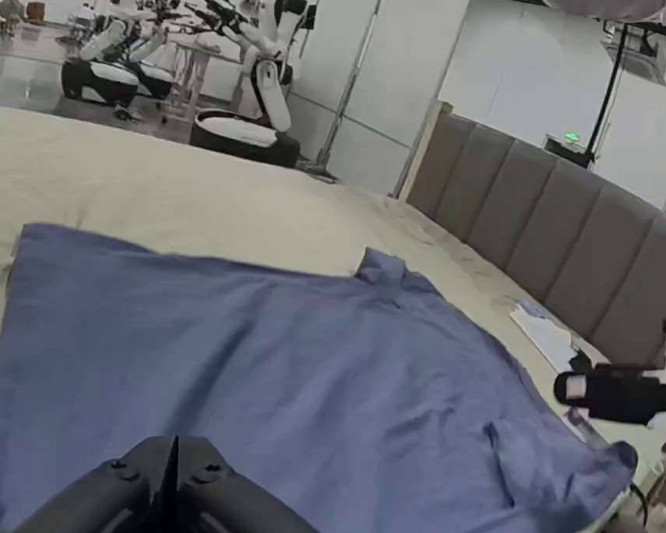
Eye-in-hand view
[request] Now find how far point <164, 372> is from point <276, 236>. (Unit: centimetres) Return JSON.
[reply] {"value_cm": 43.0}
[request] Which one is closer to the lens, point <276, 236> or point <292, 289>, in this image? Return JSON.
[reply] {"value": "point <292, 289>"}
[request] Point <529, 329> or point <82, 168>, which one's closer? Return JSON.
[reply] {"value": "point <82, 168>"}
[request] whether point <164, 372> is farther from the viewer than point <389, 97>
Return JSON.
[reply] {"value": false}
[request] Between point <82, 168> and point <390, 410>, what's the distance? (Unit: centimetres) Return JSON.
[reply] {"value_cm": 60.2}
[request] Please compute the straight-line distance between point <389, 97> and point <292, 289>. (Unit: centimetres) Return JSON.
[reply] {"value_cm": 306.5}
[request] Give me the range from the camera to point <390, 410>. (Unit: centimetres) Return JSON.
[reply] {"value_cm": 42.1}
